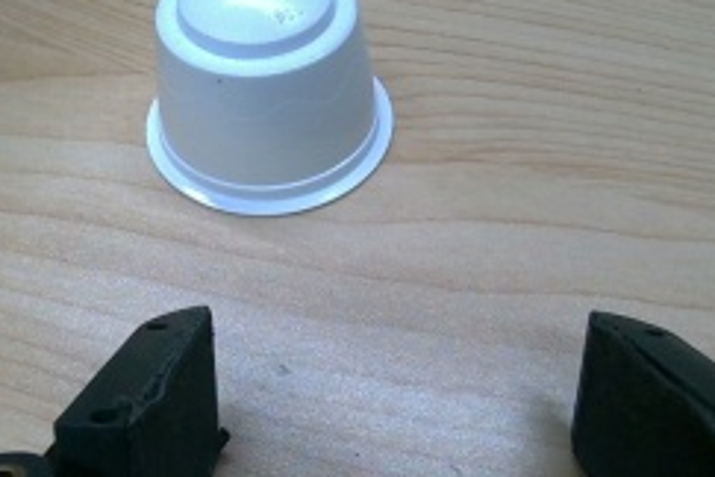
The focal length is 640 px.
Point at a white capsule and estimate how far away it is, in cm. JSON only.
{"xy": [266, 86], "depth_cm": 11.4}
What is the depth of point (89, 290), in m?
0.12
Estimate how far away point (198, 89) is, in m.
0.12
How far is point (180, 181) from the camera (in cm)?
13.4
